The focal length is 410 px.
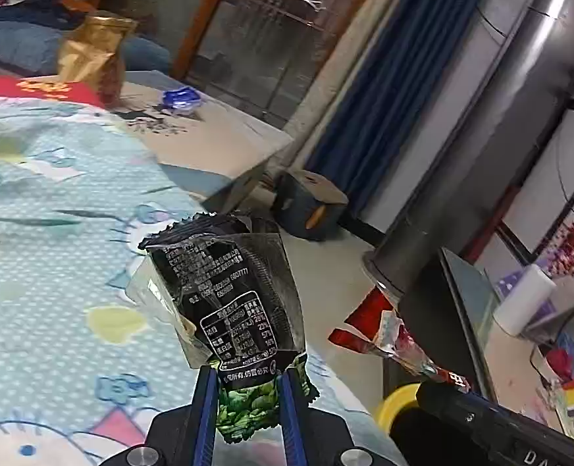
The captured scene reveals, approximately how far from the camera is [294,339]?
0.404ft

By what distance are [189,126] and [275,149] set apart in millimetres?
335

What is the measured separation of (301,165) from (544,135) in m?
1.270

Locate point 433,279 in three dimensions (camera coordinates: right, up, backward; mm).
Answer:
(481, -141, -1259)

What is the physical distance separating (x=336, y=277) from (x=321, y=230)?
265 millimetres

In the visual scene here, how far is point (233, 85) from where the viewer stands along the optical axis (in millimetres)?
2372

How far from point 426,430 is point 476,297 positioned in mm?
747

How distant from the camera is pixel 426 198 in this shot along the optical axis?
1.795 meters

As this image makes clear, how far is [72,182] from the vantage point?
301mm

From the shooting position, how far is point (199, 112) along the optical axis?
1301mm

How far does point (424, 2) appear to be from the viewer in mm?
1676

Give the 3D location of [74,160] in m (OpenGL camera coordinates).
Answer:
(-0.195, 0.072, -0.335)

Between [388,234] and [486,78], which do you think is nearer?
[486,78]

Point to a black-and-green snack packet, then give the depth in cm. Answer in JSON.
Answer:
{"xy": [229, 303], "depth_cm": 12.0}

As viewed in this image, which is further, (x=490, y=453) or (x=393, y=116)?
(x=393, y=116)

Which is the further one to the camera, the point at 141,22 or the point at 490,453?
the point at 141,22

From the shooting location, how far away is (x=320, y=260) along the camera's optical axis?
5.966 ft

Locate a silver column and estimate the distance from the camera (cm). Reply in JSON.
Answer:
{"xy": [482, 145], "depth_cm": 160.8}

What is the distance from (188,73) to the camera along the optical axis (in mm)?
2350
